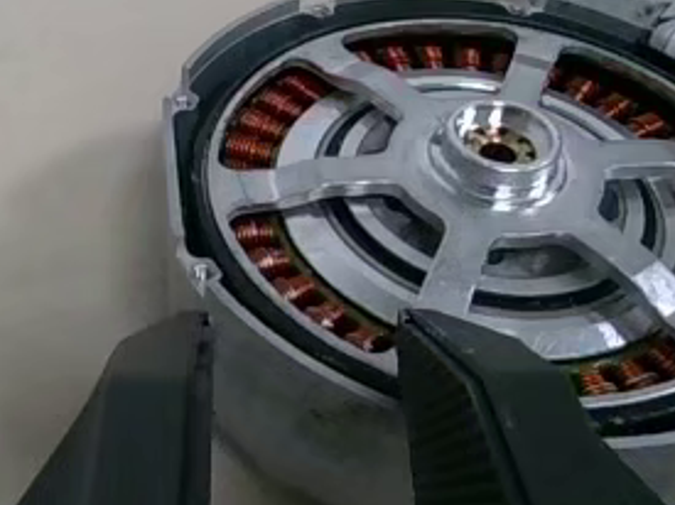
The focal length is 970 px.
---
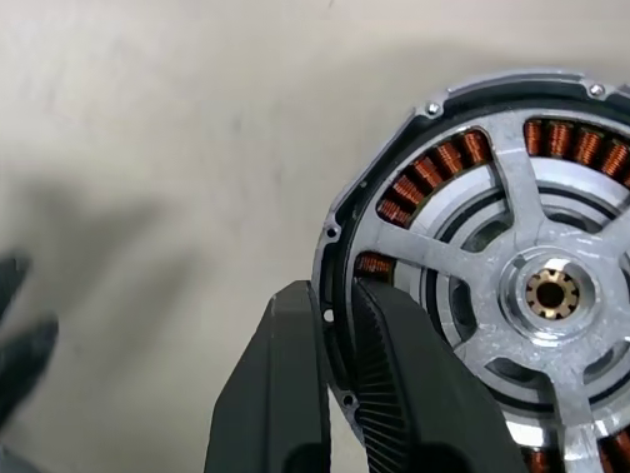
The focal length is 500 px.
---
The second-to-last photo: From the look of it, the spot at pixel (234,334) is 11.1 centimetres from the camera.
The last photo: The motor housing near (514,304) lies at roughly 9.3 centimetres from the camera.
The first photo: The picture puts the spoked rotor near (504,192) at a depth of 12.5 centimetres.
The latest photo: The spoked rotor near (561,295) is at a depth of 9.3 centimetres.
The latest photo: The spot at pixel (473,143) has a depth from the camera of 9.9 centimetres.
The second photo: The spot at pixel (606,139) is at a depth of 9.6 centimetres.
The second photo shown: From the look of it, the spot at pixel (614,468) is 9.0 centimetres from the camera.
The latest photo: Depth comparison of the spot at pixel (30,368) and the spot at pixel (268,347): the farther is the spot at pixel (30,368).
